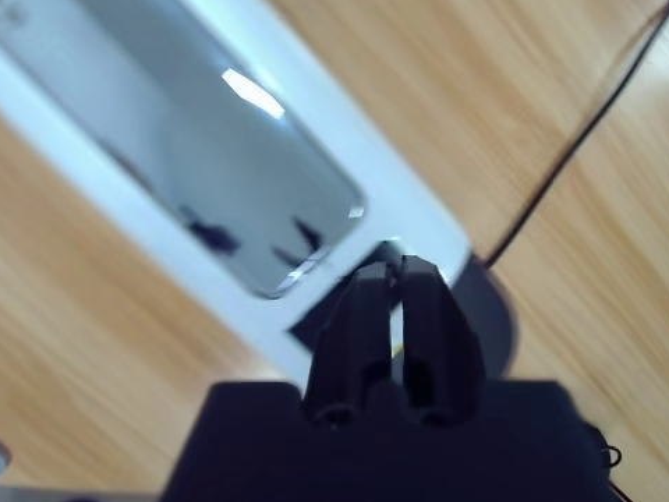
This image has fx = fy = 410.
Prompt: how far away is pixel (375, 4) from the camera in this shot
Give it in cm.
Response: 34.4

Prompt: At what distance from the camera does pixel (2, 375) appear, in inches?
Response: 14.3

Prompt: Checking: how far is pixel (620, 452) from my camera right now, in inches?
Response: 14.1

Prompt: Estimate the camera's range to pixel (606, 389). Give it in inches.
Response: 14.6

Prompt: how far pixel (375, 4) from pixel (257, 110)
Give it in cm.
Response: 26.4

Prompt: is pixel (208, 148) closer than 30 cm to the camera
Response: yes

